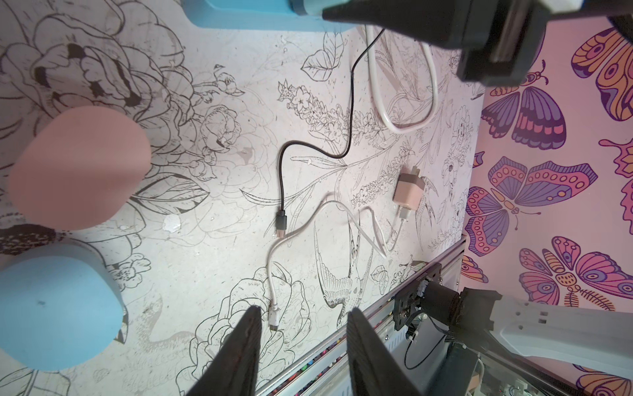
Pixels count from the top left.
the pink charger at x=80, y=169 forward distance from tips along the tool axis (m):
0.038
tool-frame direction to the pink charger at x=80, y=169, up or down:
up
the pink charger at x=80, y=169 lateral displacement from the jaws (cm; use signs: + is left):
10.9
